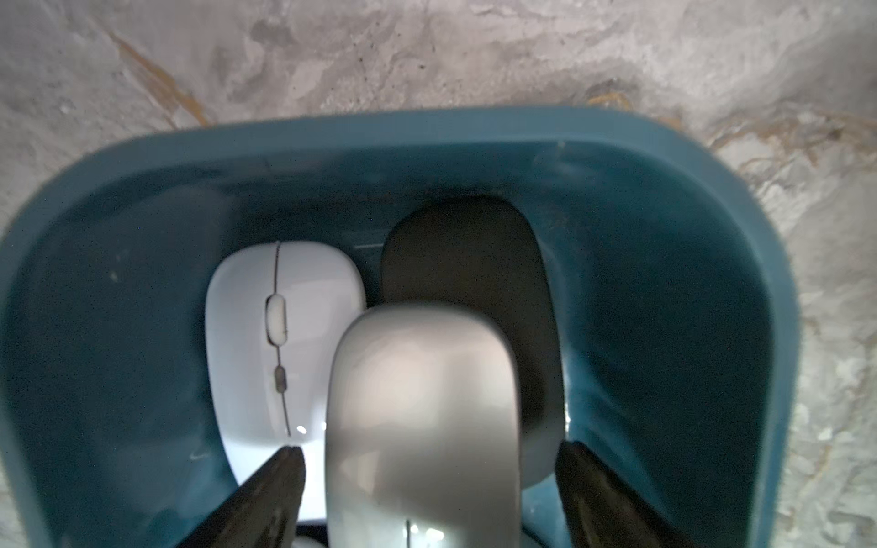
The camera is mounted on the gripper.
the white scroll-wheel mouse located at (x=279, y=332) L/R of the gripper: Left
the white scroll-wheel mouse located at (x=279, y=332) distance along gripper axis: 17 millimeters
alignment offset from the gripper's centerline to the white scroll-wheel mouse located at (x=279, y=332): 48 millimeters left and 30 millimeters up
